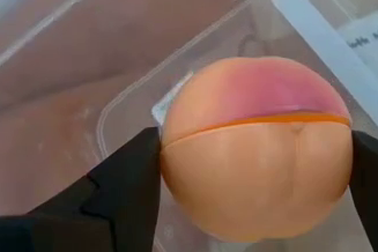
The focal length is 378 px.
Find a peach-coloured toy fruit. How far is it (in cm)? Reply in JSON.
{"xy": [255, 145], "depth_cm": 8.3}
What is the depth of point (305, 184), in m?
0.09
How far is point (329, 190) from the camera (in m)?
0.09
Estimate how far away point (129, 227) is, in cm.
7.2
